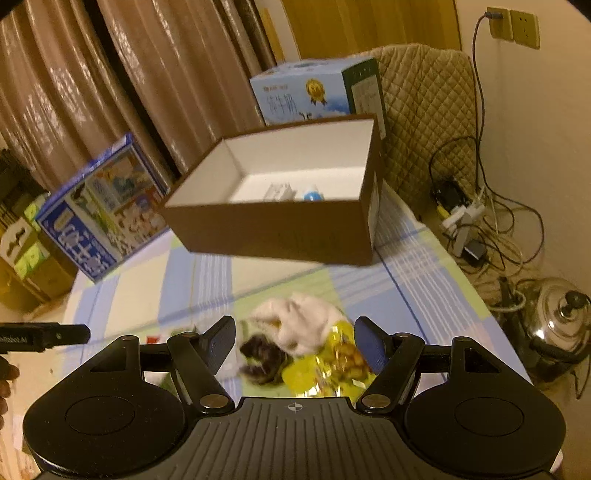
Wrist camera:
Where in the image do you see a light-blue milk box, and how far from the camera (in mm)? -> x=314, y=92, 469 mm
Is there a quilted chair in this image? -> yes
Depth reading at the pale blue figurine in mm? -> I can't tell, because I don't see any pale blue figurine.
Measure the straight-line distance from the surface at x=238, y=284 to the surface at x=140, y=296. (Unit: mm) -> 218 mm
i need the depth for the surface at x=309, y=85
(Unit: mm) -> 463 mm
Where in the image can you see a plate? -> I can't find the plate in this picture.
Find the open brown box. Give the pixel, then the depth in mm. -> x=280, y=229, 362 mm
